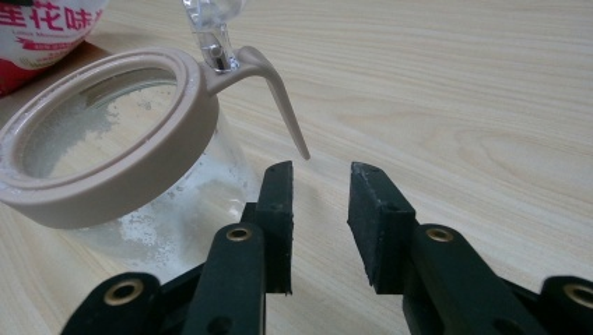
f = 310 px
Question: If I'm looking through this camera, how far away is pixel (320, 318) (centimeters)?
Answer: I'd estimate 13 centimeters.

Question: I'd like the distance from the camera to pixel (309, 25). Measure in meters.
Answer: That's 0.30 meters.

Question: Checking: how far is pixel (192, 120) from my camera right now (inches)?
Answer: Around 4 inches.

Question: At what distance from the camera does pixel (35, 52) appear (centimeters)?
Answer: I'd say 30 centimeters.

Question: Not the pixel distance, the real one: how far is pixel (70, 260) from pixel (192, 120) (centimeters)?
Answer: That's roughly 15 centimeters.

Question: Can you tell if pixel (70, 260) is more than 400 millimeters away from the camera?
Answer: nope

